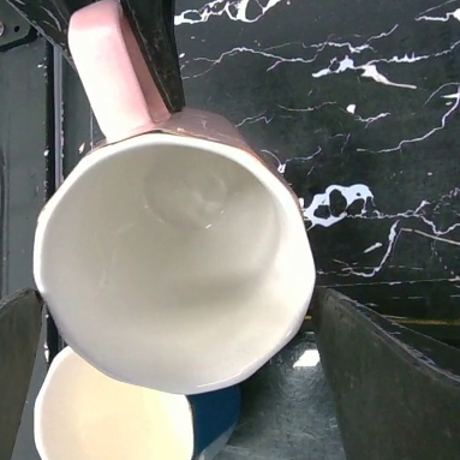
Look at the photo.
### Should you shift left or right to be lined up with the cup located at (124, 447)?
Left.

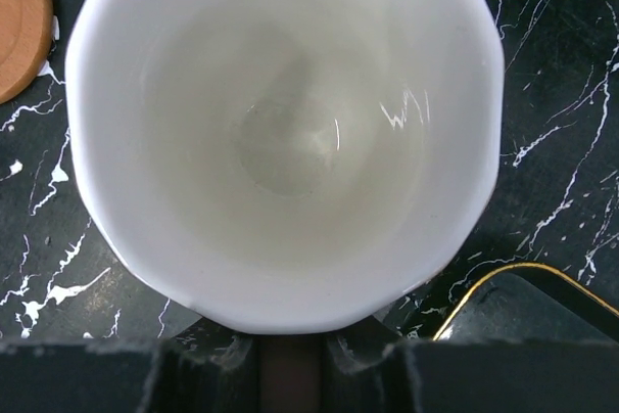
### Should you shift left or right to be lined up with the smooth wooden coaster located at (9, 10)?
Left.

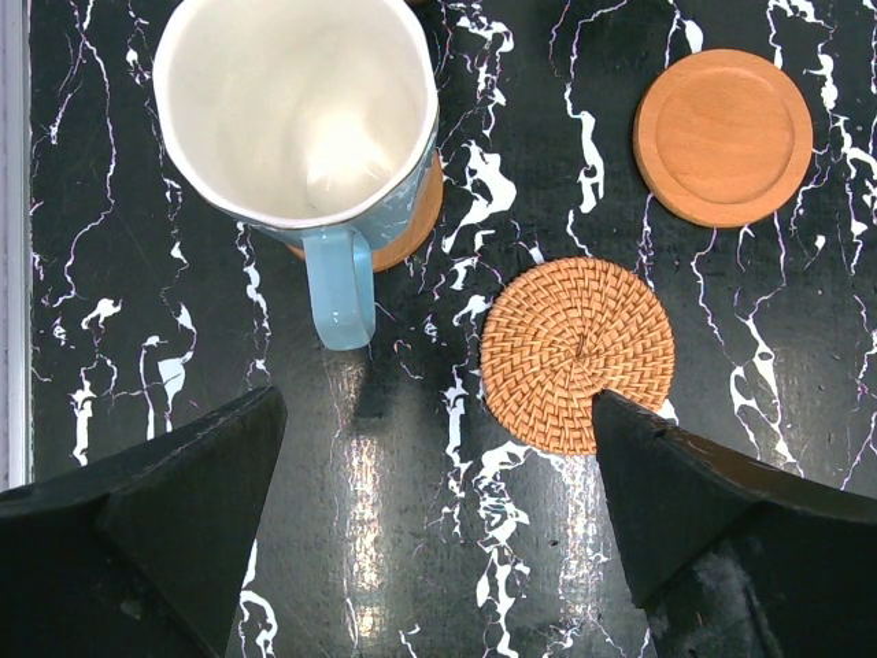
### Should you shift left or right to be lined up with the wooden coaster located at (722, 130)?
Right.

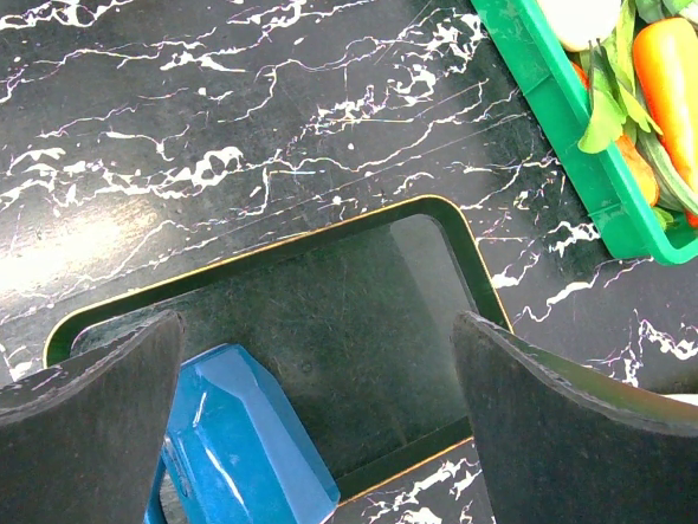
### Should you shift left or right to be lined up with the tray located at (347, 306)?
Right.

